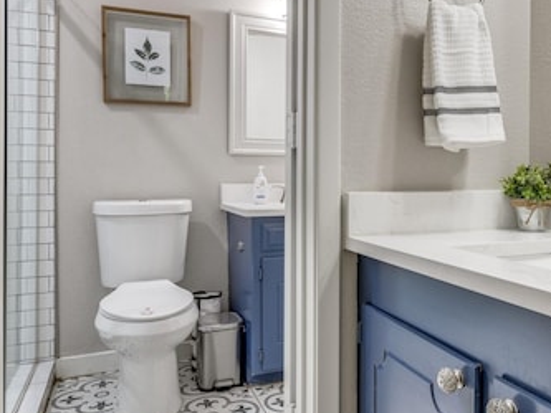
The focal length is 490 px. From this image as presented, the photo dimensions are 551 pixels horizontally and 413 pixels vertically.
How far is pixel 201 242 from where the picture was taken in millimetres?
2592

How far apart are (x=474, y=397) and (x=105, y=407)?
182 centimetres

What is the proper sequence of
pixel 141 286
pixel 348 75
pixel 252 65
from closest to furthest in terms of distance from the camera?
1. pixel 348 75
2. pixel 141 286
3. pixel 252 65

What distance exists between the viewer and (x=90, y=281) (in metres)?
2.50

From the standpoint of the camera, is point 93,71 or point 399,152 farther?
point 93,71

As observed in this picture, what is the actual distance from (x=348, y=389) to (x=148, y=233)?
141 centimetres

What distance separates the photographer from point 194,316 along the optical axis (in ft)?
6.72

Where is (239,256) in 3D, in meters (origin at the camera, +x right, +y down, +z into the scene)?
(-0.16, 0.24, 2.44)

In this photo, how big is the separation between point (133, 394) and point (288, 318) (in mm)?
1005

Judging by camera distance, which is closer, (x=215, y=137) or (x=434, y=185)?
(x=434, y=185)

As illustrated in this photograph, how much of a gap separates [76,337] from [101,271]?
0.36 metres

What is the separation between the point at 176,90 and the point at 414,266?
1947mm

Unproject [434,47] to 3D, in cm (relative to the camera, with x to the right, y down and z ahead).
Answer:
(39, -39, 112)

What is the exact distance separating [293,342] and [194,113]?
5.16 ft

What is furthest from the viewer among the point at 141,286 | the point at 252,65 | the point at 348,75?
the point at 252,65

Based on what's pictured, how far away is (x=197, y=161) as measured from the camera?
2.57 m

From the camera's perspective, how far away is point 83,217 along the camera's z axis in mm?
2466

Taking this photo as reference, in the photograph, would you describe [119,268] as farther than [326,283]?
Yes

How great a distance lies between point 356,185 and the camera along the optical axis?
3.81 ft

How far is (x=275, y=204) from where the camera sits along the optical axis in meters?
2.42

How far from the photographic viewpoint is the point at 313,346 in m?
1.15

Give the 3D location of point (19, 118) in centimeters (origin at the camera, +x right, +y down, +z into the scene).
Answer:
(-100, -36, 212)

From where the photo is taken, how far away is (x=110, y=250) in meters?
2.34
